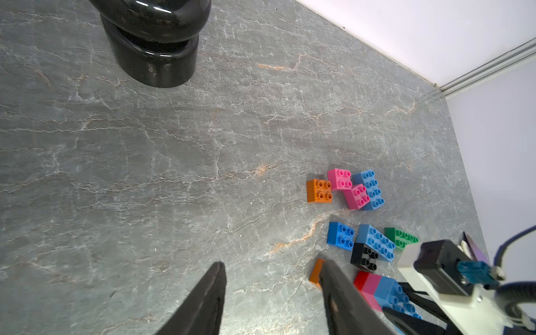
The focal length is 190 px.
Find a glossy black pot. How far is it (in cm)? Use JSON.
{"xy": [151, 29], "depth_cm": 16.2}
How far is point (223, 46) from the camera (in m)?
0.291
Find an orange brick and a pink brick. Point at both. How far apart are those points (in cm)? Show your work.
Orange brick: pixel (319, 187), depth ≈ 28.6 cm
Pink brick: pixel (339, 176), depth ≈ 30.8 cm
Difference in the image plane ≈ 4.2 cm
Depth difference = 30.8 - 28.6 = 2.2 cm
Total distance = √(difference in the image plane² + depth difference²) = √(4.2² + 2.2²) = 4.7 cm
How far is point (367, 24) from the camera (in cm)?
46.9
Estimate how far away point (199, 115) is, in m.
0.248
